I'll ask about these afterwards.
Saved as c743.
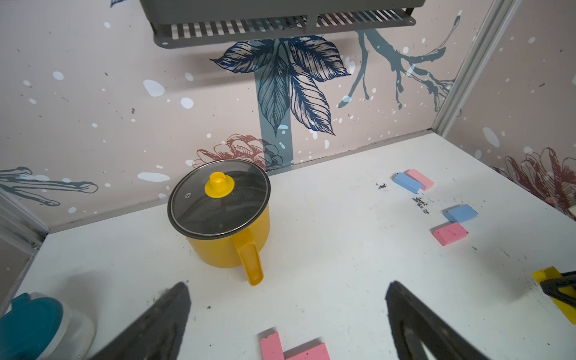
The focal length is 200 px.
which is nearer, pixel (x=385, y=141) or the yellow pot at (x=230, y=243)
Looks like the yellow pot at (x=230, y=243).
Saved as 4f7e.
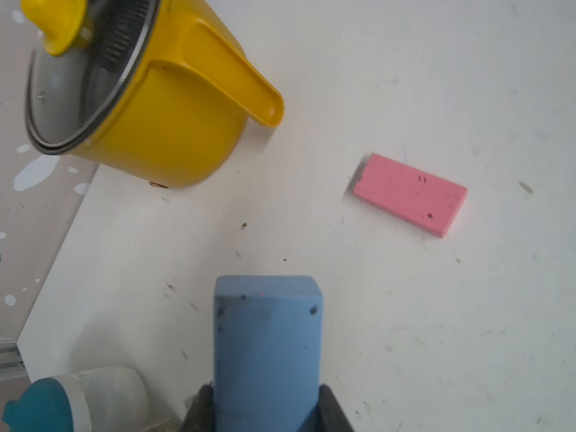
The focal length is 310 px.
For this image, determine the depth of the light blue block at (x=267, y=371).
That's 7.9cm.
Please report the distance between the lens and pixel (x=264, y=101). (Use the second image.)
Approximately 22.4cm.
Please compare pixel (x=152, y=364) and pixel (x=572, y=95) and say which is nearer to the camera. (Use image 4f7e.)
Pixel (x=572, y=95), I think.
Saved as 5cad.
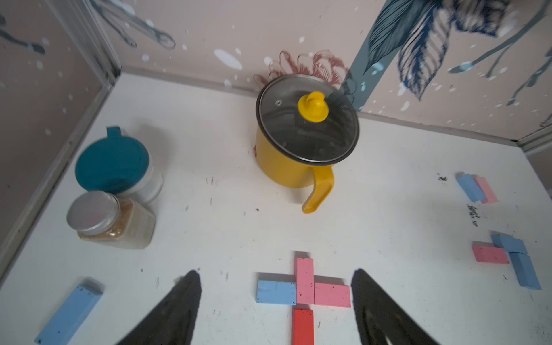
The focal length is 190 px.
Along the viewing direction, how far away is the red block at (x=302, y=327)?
It's about 28.0cm away.
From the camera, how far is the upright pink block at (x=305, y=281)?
About 30.6cm.
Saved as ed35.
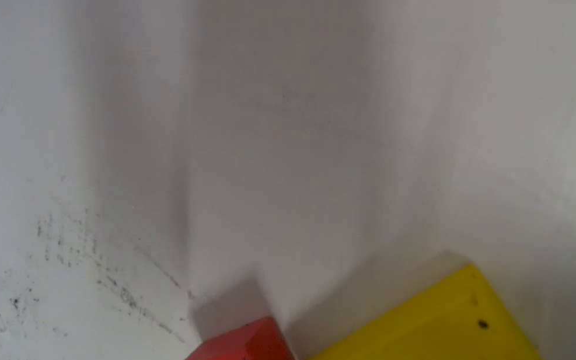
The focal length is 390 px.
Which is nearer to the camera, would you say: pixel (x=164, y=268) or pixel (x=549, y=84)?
Should be pixel (x=549, y=84).
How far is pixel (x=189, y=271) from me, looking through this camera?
Roughly 12.9cm from the viewpoint.
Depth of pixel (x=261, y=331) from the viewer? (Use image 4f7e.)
7.8cm from the camera.
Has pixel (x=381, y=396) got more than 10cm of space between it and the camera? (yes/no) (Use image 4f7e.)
Yes.
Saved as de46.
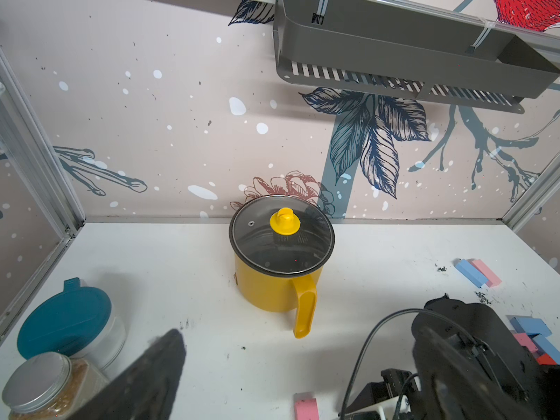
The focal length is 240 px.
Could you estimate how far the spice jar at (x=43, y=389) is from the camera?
Roughly 23.1cm from the viewpoint.
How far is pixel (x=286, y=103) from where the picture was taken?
It's roughly 45.7cm from the lens.
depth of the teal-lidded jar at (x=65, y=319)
Somewhere near 30.5cm.
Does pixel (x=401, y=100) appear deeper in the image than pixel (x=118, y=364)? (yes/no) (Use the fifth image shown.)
Yes.
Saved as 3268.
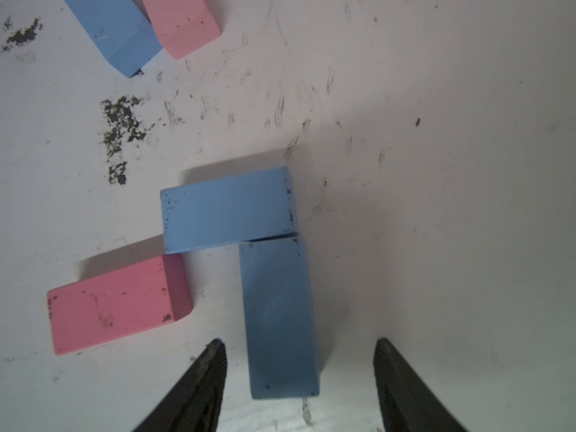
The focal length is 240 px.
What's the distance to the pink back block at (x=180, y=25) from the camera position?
I'd estimate 12.2cm.
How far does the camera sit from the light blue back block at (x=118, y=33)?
Looks like 12.8cm.
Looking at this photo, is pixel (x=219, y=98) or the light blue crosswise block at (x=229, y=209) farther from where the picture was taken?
That's pixel (x=219, y=98).
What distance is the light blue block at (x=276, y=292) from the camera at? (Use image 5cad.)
The light blue block at (x=276, y=292) sits about 29.3cm away.
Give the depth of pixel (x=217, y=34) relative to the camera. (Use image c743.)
Roughly 25.5cm from the viewpoint.
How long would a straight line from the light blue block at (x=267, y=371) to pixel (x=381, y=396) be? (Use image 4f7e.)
I'd say 14.6cm.
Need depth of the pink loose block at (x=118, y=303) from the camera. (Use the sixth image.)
About 11.4cm from the camera.
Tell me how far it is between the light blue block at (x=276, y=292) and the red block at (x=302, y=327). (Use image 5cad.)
It's about 5.6cm.
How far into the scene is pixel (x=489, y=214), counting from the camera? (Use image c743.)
I'd say 46.1cm.
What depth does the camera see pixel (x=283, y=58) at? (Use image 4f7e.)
Pixel (x=283, y=58) sits about 28.6cm away.
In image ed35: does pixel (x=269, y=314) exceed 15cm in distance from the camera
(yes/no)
No.
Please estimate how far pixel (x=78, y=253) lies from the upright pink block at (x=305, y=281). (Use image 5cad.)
~33.6cm
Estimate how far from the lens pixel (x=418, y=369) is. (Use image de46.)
It's about 9.0cm away.
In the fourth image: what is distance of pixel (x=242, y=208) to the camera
I'd estimate 11.5cm.
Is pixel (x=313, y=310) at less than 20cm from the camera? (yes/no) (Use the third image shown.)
No.
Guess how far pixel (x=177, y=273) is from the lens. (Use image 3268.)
Close to 12.0cm.
